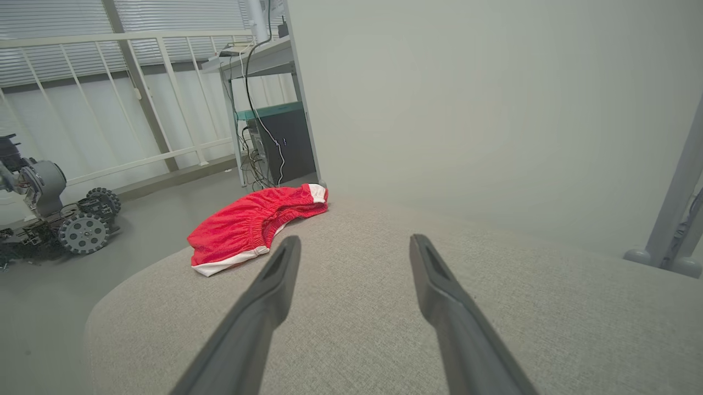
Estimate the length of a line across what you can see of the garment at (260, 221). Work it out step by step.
True size: about 25.2 cm
Endpoints: (192, 256), (326, 189)
Apparent size = sqrt((326 - 192)^2 + (256 - 189)^2) = 150 px
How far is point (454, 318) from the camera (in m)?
0.071
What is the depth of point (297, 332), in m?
0.256
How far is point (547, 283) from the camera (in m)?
0.269
